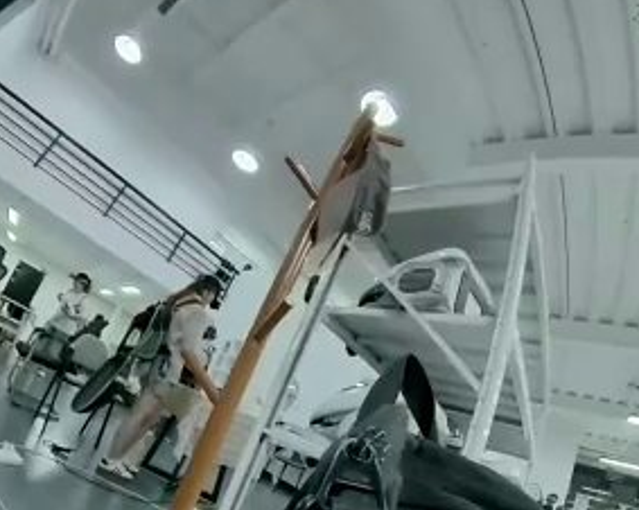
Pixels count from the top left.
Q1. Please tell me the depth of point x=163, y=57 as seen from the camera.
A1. 4.4 m

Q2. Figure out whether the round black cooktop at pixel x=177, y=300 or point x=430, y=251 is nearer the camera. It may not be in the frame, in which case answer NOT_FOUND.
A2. NOT_FOUND

